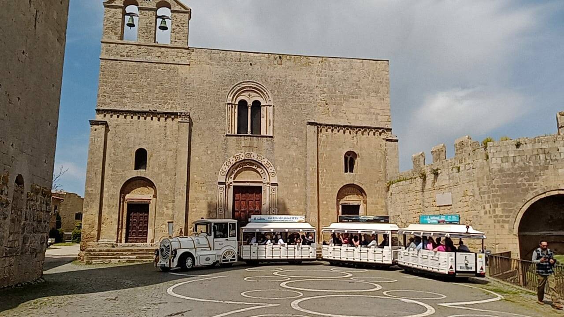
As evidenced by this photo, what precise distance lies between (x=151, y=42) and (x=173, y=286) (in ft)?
49.7

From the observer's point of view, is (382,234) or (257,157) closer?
(382,234)

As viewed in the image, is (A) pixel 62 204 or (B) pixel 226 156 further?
(A) pixel 62 204

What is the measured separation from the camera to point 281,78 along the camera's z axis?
961 inches

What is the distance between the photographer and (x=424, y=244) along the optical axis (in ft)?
50.2

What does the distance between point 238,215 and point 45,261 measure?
32.8 ft

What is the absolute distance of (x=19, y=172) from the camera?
12.4 metres

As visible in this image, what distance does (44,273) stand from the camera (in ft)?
53.5

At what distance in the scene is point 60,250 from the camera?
30.2 m

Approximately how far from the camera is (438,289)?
40.3ft

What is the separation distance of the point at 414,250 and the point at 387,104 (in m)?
11.8

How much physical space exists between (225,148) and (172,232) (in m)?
5.10

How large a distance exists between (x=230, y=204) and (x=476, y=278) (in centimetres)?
1226

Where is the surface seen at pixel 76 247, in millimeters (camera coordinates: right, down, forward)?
(-15768, 6859, 33375)

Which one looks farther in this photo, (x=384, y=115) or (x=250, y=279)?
(x=384, y=115)

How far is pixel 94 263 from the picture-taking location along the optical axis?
19.8 metres

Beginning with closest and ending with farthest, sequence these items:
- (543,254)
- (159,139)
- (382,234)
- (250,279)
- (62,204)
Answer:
1. (543,254)
2. (250,279)
3. (382,234)
4. (159,139)
5. (62,204)

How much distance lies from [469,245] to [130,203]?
52.6 feet

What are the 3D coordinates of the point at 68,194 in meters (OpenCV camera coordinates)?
(-22.64, 3.80, 45.94)

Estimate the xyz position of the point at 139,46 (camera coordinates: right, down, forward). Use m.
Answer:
(-7.57, -6.00, 23.12)

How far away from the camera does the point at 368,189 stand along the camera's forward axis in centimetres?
2417

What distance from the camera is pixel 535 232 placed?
17.1 meters

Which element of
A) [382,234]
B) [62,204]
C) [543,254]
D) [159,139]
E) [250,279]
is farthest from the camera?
[62,204]
